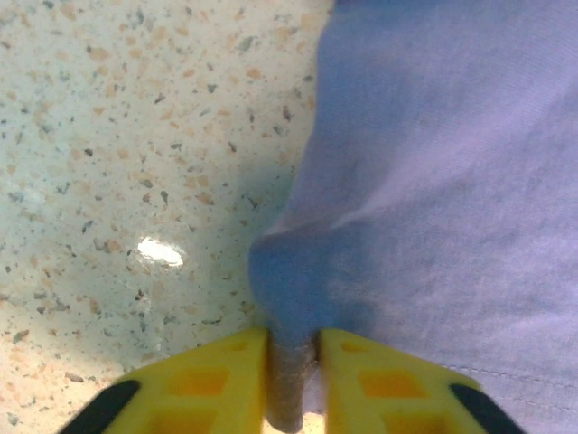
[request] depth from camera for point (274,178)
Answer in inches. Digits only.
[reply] 3.3
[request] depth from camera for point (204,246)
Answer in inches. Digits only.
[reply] 3.5
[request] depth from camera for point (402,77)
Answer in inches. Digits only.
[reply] 3.0
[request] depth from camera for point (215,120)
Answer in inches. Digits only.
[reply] 3.2
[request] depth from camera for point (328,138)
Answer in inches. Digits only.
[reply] 3.2
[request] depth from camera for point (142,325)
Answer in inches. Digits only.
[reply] 3.6
